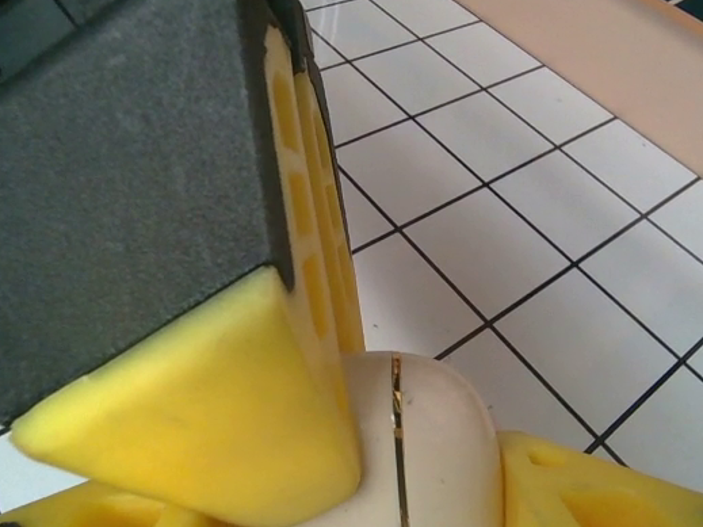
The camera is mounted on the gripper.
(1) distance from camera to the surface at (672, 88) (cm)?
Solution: 49.8 cm
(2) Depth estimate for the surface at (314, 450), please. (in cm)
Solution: 6.5 cm
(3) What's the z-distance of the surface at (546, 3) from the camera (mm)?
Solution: 562 mm
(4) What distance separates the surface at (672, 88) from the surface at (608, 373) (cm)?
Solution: 30.1 cm
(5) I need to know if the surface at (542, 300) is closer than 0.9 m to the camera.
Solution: yes
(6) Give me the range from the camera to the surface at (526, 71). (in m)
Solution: 0.578 m
